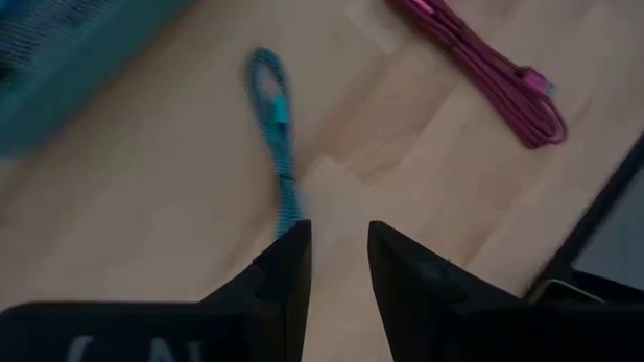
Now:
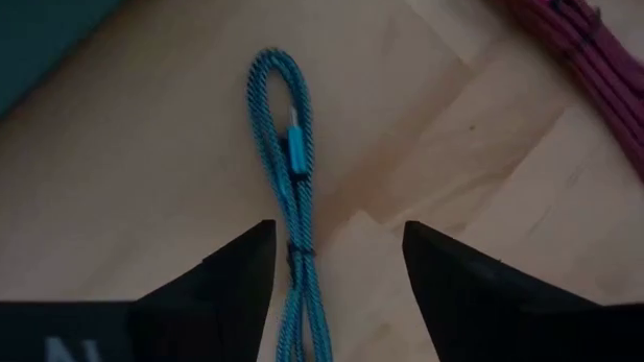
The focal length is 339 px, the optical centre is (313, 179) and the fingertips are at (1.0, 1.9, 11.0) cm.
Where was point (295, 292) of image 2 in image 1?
[286, 207]
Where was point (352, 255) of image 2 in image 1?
[321, 185]
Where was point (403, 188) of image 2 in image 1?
[352, 139]
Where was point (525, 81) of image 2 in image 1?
[426, 67]
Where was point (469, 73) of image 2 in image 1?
[390, 61]
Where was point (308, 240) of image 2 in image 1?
[292, 171]
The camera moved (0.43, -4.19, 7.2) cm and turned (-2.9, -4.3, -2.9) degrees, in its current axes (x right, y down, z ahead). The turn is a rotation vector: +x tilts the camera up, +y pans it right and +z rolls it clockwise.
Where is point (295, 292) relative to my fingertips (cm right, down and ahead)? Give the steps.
Same point in image 1: (286, 207)
Lens distortion: small
With the camera's turn undone = (286, 207) rotated by (2.9, 4.3, 2.9) degrees = (311, 189)
Shift in y = 189 - 292 = -103 px
Pixels from centre = 189 - 179 = 10 px
Depth = (focal length * move down - pixels from centre * move ahead) / shift = (339 * (-4.19) - 10 * 7.2) / (-103) = (-1420.41 - 72) / (-103) = -1492.41 / (-103) = 14.5 cm
Right of the camera = (x - centre x) * depth / focal length = (295 - 313) * 14.5 / 339 = -0.8 cm
Down from the camera = (y - centre y) * depth / focal length = (292 - 179) * 14.5 / 339 = 4.8 cm
From the fingertips = (right, down, depth) - fingertips = (-0.8, 4.8, 14.5) - (1.0, 1.9, 11.0) = (-1.8, 2.9, 3.5) cm
Between the fingers? no
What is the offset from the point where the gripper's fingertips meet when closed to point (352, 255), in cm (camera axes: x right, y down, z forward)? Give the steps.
Same point in image 1: (321, 185)
Lens distortion: small
With the camera's turn undone = (321, 185) rotated by (2.9, 4.3, 2.9) degrees = (347, 169)
Shift in y = 169 - 255 = -86 px
Pixels from centre = 169 - 179 = -10 px
Depth = (focal length * move down - pixels from centre * move ahead) / shift = (339 * (-4.19) - (-10) * 7.2) / (-86) = (-1420.41 - (-72)) / (-86) = -1348.41 / (-86) = 15.7 cm
Right of the camera = (x - centre x) * depth / focal length = (352 - 313) * 15.7 / 339 = 1.8 cm
Down from the camera = (y - centre y) * depth / focal length = (255 - 179) * 15.7 / 339 = 3.5 cm
From the fingertips = (right, down, depth) - fingertips = (1.8, 3.5, 15.7) - (1.0, 1.9, 11.0) = (0.8, 1.6, 4.7) cm
Between the fingers? no
